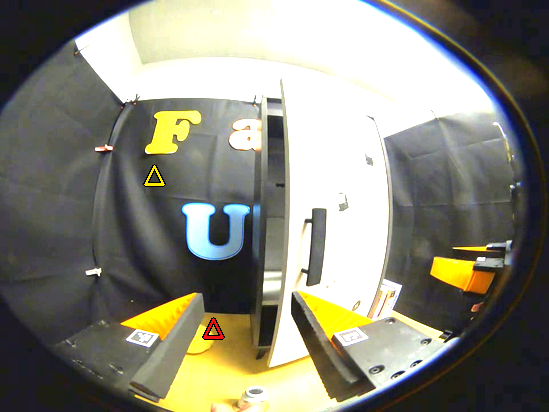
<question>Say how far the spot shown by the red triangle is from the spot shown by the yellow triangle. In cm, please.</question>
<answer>Estimated: 90.1 centimeters.</answer>
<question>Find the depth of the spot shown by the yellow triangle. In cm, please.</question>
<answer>76.5 centimeters, roughly.</answer>
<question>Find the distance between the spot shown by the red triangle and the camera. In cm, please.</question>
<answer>It's 62.7 centimeters away.</answer>
